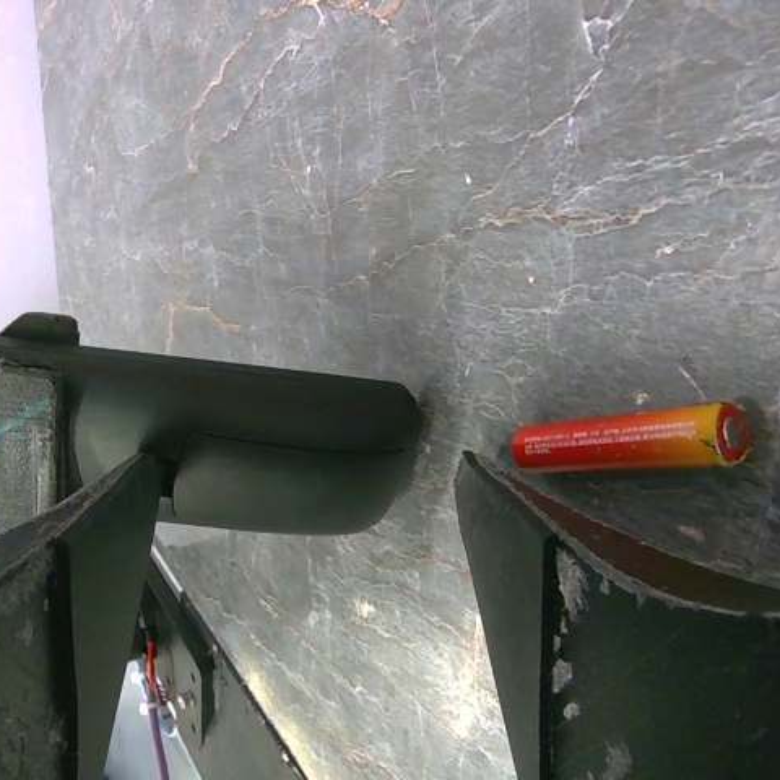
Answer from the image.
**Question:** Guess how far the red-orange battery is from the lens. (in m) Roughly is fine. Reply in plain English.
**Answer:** About 0.10 metres from the camera.

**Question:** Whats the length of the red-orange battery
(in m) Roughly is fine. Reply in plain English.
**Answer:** About 0.04 metres, I think.

